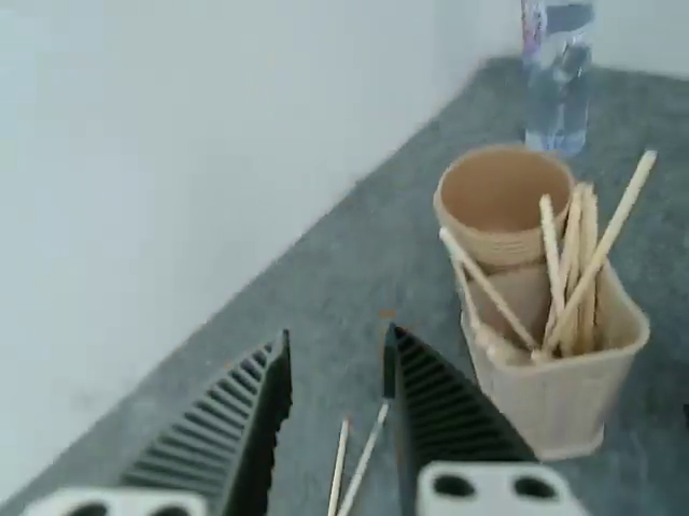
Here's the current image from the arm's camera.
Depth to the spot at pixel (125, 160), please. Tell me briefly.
41.6 centimetres or so.

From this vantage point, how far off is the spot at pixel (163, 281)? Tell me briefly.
Somewhere near 48.8 centimetres.

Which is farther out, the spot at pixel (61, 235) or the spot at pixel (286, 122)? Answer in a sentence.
It would be the spot at pixel (286, 122).

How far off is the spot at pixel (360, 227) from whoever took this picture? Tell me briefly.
Maybe 48.0 centimetres.

